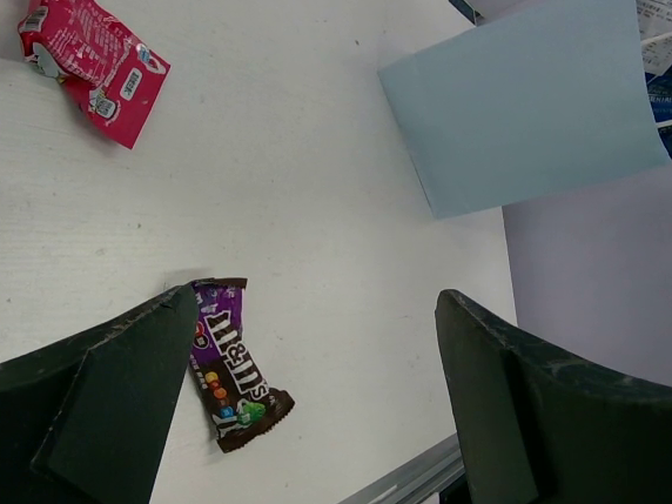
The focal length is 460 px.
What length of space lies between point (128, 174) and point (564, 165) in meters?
0.446

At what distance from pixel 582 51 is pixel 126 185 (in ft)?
1.401

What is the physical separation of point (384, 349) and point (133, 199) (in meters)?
0.304

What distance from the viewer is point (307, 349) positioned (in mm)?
414

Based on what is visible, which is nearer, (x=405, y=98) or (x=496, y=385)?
(x=496, y=385)

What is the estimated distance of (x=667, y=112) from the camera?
442 mm

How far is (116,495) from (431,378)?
506mm

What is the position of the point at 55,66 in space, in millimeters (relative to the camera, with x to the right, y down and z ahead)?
(-163, -108, 263)

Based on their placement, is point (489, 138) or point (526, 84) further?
point (489, 138)

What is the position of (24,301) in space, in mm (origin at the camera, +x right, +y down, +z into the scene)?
(-174, 28, 253)

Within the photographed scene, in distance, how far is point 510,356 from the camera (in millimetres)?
89

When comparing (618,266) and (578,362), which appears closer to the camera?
(578,362)

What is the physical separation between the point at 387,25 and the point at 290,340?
0.434 m

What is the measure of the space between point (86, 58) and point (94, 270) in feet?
0.421

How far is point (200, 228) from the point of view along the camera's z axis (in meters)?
0.346

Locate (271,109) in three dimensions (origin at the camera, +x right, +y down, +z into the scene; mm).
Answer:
(-58, -130, 418)

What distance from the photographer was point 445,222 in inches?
25.47

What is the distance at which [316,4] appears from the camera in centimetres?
48.9

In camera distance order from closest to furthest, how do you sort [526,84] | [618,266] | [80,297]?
1. [80,297]
2. [526,84]
3. [618,266]

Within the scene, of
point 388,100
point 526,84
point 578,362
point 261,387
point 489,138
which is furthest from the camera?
point 388,100

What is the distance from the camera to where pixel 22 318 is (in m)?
0.251

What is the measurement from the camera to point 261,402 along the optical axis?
1.078ft

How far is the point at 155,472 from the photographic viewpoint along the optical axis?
0.118 meters
